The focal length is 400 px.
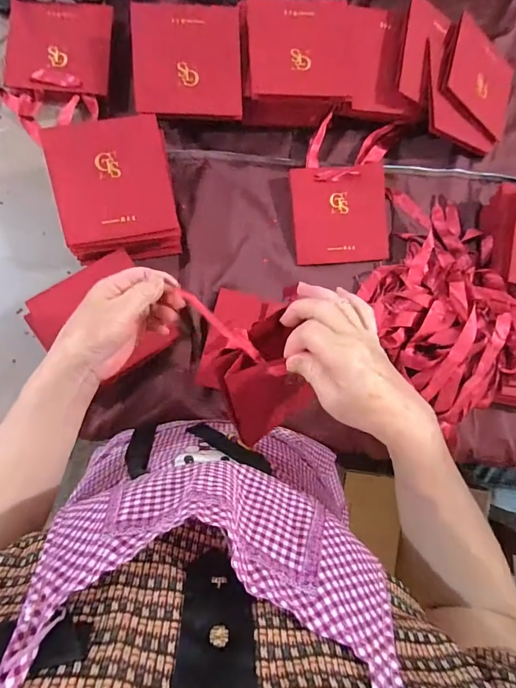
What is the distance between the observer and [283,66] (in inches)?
21.23

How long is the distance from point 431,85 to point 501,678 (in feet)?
2.18

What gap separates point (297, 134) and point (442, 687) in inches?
25.56

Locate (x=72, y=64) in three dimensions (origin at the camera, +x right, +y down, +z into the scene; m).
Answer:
(-0.262, -0.395, 0.558)

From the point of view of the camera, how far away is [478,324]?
0.53 meters

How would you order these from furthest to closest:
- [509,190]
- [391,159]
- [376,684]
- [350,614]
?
[391,159], [509,190], [350,614], [376,684]

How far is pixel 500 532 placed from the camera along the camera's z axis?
42.23 inches

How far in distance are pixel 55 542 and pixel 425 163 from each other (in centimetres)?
68.8

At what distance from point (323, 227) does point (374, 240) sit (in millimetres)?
79

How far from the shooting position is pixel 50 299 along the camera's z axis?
507 millimetres

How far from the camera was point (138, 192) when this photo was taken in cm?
50.1

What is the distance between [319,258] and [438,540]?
0.40 metres

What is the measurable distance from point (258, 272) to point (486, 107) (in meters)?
0.44

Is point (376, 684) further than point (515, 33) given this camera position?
No

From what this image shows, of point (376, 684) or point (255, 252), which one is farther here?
point (255, 252)

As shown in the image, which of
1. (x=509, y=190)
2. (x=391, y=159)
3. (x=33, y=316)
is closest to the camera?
(x=33, y=316)

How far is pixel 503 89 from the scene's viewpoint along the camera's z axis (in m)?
0.63

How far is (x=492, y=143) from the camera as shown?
0.64 m

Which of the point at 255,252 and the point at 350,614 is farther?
the point at 255,252

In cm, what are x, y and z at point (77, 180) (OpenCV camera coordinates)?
(-22.1, -20.0, 48.3)

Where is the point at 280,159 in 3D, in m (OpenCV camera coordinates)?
(0.034, -0.282, 0.602)

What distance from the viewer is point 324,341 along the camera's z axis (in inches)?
12.56

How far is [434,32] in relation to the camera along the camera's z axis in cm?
57.2
